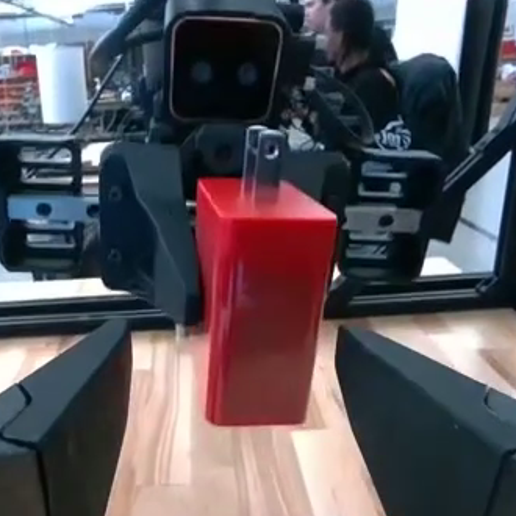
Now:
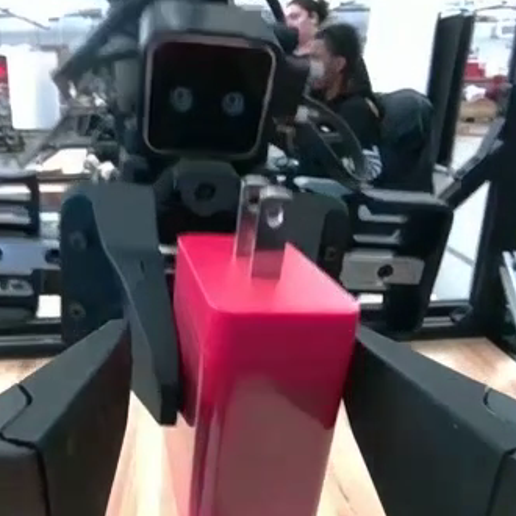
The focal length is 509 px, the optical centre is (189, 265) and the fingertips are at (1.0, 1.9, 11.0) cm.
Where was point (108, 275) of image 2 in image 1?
[141, 222]
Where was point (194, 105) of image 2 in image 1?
[213, 77]
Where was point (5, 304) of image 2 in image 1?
[53, 255]
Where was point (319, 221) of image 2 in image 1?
[320, 172]
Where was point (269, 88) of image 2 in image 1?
[278, 59]
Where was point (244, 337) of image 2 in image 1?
[248, 238]
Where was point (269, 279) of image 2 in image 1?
[270, 202]
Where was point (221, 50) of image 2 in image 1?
[235, 28]
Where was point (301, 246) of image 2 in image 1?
[299, 185]
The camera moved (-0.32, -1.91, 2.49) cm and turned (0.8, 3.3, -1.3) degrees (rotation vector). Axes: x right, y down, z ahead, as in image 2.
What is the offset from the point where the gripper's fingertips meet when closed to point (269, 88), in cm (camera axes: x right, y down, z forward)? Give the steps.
In image 1: (278, 59)
Lens distortion: small
Without the rotation = (278, 59) rotated by (-0.8, -3.3, 1.3) degrees = (252, 71)
Shift in x = 252 - 269 = -17 px
Pixels from centre = 252 - 189 = 63 px
Depth = (focal length * move right - pixels from centre * move ahead) / shift = (509 * (-0.32) - 63 * 2.49) / (-17) = (-162.88 - 156.87) / (-17) = -319.75 / (-17) = 18.8 cm
Right of the camera = (x - centre x) * depth / focal length = (269 - 189) * 18.8 / 509 = 3.0 cm
Down from the camera = (y - centre y) * depth / focal length = (88 - 265) * 18.8 / 509 = -6.5 cm
From the fingertips = (right, down, depth) - fingertips = (3.0, -6.5, 18.8) - (1.0, 1.9, 11.0) = (2.0, -8.4, 7.8) cm
If I closed now, would that point be between the fingertips? no
